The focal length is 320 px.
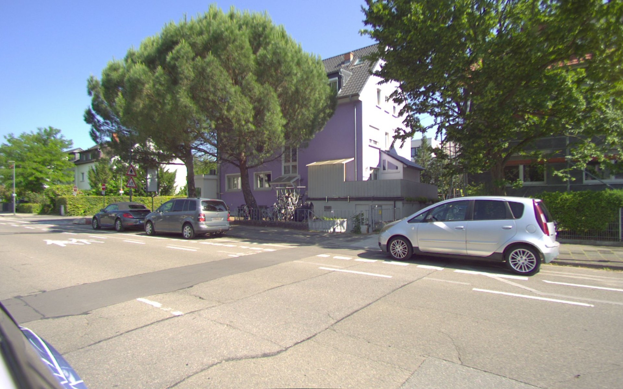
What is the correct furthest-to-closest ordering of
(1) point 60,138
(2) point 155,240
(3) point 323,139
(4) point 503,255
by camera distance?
(1) point 60,138 → (3) point 323,139 → (2) point 155,240 → (4) point 503,255

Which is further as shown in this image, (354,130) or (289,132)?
(354,130)

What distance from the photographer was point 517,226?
641 centimetres

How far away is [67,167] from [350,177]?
41385 mm

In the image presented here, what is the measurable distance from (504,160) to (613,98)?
3.64 metres

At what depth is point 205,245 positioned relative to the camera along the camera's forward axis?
11.0 metres

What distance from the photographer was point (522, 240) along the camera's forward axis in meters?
6.28

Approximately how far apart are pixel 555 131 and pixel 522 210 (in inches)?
233

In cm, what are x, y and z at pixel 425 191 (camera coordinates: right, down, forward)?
(778, -13, 2118)

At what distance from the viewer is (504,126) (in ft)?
31.6

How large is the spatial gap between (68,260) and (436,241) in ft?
29.5

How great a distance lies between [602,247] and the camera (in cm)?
890

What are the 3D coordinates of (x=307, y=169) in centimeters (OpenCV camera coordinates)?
(7, -154, 2091)

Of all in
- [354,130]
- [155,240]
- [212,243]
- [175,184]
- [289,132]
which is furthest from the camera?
[175,184]

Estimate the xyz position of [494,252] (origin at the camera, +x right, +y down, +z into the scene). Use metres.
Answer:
(3.79, 1.17, 6.55)

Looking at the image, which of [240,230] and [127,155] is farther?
[127,155]

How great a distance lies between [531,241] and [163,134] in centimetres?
1553

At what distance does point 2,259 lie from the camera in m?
8.49

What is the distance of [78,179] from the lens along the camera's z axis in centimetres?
4572

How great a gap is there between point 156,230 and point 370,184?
1119 cm

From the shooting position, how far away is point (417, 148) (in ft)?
138

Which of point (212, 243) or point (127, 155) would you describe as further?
point (127, 155)

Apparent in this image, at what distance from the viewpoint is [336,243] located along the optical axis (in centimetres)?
1133
